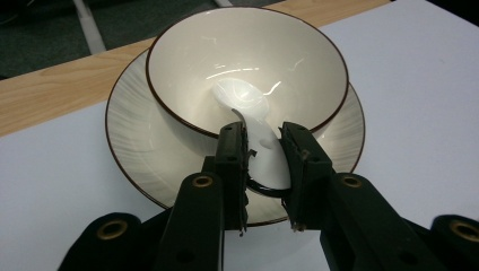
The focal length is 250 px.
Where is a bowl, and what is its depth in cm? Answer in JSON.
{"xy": [252, 44], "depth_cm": 18.0}
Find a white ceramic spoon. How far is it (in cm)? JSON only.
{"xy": [238, 96], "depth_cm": 17.7}
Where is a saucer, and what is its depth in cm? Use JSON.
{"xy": [157, 160], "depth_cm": 17.0}
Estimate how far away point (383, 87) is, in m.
0.239
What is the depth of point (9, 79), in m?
0.247
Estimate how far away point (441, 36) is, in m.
0.295
